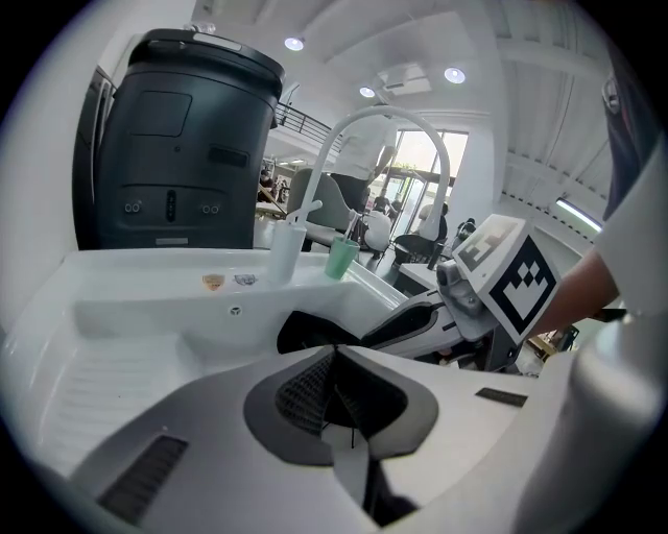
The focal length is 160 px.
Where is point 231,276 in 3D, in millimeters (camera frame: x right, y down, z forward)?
(-187, 18, 258)

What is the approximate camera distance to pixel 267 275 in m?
0.290

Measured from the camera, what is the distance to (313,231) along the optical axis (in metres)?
0.980

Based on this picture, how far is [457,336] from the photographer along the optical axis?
0.316 ft

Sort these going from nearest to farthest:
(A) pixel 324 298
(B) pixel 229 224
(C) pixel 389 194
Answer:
(A) pixel 324 298, (B) pixel 229 224, (C) pixel 389 194

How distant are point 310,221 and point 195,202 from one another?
0.590m

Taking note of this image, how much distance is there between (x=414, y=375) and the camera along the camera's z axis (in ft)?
0.198

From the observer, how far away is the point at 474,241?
121 mm

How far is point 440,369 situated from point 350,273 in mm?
383

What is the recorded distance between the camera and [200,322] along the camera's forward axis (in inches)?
7.83

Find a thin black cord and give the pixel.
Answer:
(353, 439)

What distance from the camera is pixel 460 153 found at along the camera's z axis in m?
3.400

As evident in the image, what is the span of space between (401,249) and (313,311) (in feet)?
7.018

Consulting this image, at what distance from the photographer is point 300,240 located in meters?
0.271

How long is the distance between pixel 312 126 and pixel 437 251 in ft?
21.793

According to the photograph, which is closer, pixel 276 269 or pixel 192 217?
pixel 276 269

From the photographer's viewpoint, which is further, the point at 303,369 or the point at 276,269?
the point at 276,269

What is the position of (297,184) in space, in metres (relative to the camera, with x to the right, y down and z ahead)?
(-0.189, -0.442, 0.766)
